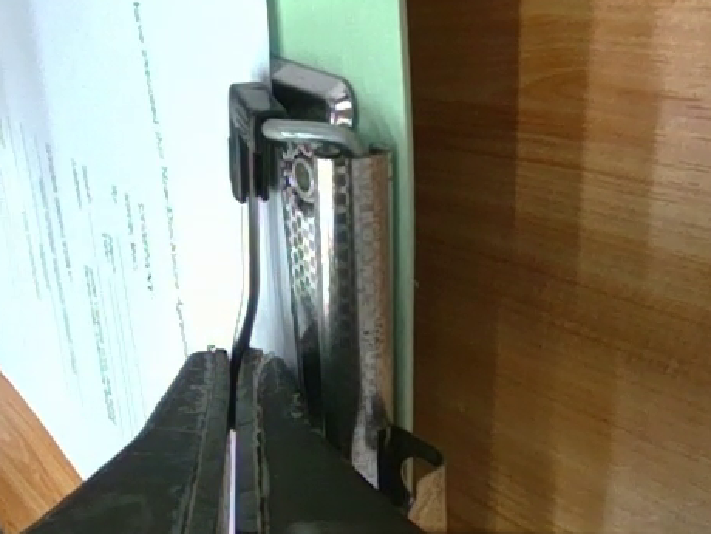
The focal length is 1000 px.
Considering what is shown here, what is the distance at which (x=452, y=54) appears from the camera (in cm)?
13.4

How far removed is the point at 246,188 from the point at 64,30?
0.419 feet

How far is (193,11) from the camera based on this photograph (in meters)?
0.17

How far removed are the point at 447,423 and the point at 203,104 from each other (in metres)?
0.07

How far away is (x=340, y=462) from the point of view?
9.9 cm

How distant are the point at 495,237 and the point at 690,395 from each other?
3.3cm

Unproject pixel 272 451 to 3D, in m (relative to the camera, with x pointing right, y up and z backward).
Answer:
(-0.009, -0.019, -0.101)

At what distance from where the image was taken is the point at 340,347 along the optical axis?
0.12 meters

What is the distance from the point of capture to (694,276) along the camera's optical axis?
0.373 feet

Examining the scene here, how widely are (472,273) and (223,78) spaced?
0.06m

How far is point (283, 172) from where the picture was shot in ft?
0.40

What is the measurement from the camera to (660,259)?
0.383 feet

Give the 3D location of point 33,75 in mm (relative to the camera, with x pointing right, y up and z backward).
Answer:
(-89, 53, -265)

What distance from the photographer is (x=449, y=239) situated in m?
0.14

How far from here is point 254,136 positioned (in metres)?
0.12

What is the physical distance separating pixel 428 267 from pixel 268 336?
0.092 ft

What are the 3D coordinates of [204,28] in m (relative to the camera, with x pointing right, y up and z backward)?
(-0.027, 0.042, -0.173)
